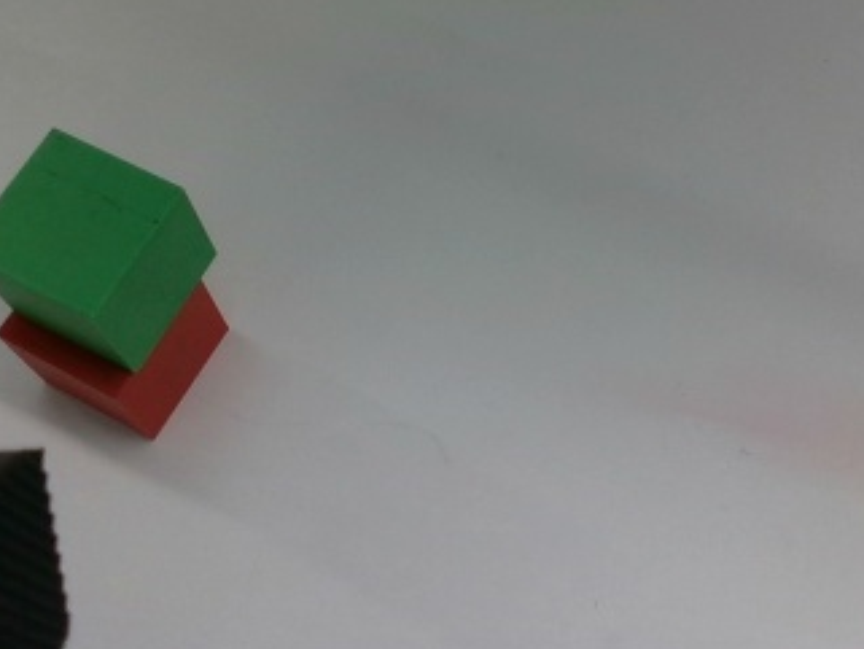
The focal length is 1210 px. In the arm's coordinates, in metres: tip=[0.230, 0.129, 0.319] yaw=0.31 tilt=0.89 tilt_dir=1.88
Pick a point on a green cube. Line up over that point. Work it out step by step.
Green cube: at (84, 243)
Going straight down, the gripper lands: below the image
Gap right in the image ≈ -0.125 m
Gap up in the image ≈ 0.149 m
Image right, in the arm's axes = (cos(yaw), sin(yaw)) = (cos(0.31), sin(0.31)) = (0.952, 0.305)
Image up, in the arm's axes = (-sin(yaw), cos(yaw)) = (-0.305, 0.952)
Move = gap right × image right + gap up × image up = -0.125 × (0.952, 0.305) + 0.149 × (-0.305, 0.952) = (-0.164, 0.104) m
New position = tip + move = (0.230, 0.129) + (-0.164, 0.104) = (0.066, 0.233) m
Distance to move = √((-0.164)² + 0.104²) = 0.194 m
Lined up already (within 0.02 m)? 0.194 ≥ 0.02, so no
